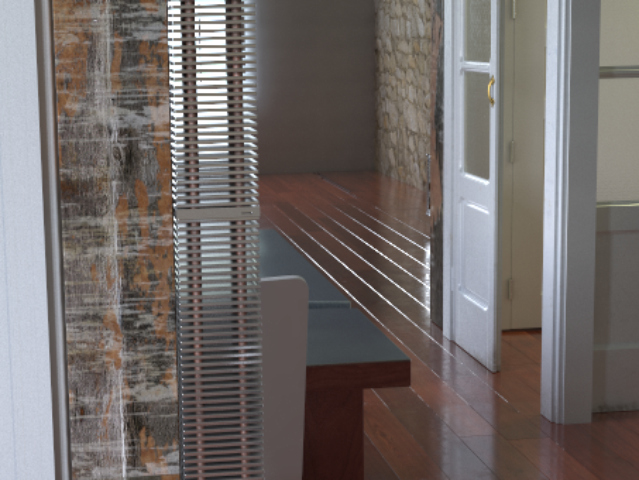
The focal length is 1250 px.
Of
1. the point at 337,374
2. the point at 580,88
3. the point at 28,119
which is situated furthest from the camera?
the point at 580,88

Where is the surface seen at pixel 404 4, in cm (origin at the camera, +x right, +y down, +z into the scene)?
(71, -197, 1054)

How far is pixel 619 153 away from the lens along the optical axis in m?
4.27

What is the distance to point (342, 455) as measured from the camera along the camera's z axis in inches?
120

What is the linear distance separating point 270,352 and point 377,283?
446cm

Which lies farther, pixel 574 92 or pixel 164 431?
pixel 574 92

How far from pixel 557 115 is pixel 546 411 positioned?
101 centimetres

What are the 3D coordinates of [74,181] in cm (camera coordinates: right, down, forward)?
(-33, -8, 166)

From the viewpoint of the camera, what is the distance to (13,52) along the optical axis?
5.35 ft

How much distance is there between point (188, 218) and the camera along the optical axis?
1.68m

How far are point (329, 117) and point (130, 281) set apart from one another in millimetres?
9976

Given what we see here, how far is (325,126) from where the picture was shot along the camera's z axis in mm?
11608

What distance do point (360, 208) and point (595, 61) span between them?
17.2 ft

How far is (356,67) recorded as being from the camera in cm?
1157

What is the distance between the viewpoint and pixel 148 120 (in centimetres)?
167

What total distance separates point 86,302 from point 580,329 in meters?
2.81

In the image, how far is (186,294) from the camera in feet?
5.60

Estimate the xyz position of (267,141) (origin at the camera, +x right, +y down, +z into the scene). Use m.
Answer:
(-0.48, -0.91, 11.52)

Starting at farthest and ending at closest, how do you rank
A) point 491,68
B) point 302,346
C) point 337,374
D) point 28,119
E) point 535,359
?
point 535,359 → point 491,68 → point 337,374 → point 302,346 → point 28,119

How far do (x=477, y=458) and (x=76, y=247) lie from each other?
8.20ft

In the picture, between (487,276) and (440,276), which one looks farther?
(440,276)

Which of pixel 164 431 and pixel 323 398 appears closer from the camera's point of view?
pixel 164 431

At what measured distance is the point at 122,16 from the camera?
164 centimetres
